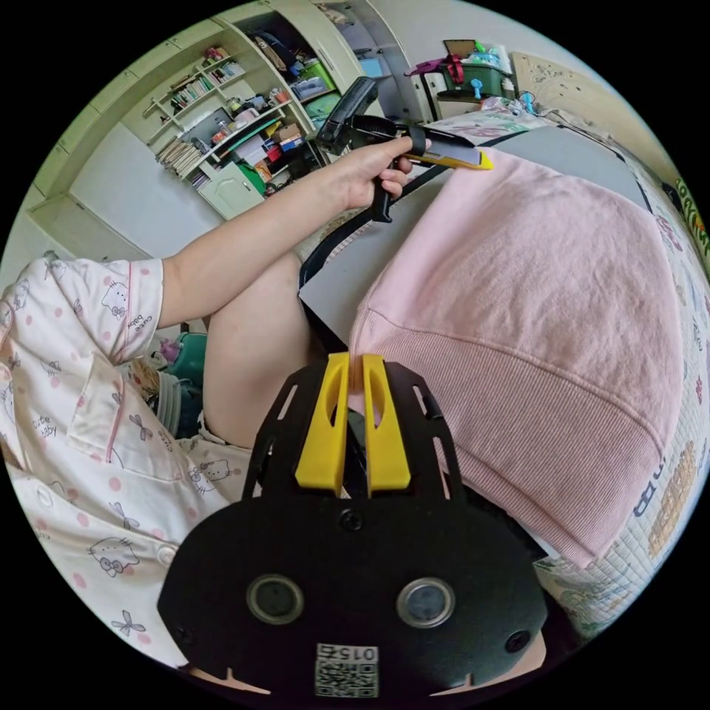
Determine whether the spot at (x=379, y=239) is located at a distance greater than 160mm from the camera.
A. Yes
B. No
A

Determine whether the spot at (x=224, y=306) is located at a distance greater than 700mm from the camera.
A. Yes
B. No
B

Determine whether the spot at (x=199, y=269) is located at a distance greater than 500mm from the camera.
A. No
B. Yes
A

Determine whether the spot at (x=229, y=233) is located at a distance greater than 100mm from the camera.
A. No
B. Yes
B

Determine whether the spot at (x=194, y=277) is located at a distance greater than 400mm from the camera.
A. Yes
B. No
B

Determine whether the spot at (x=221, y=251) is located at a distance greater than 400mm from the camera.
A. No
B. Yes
A

